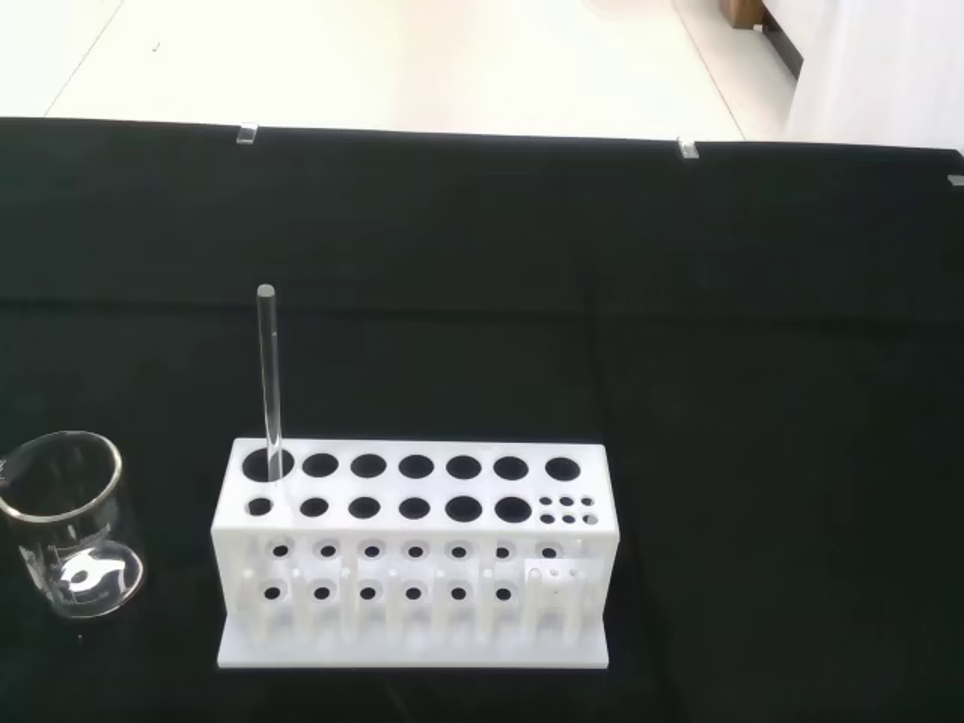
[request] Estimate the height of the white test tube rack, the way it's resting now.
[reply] 8.8 centimeters
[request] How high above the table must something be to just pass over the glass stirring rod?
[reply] 23.8 centimeters
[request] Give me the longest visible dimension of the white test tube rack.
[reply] 22.6 centimeters
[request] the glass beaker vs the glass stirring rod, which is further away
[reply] The glass beaker
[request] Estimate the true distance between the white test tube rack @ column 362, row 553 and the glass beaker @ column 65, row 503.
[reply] 18.3 centimeters
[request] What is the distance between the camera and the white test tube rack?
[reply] 52.6 centimeters
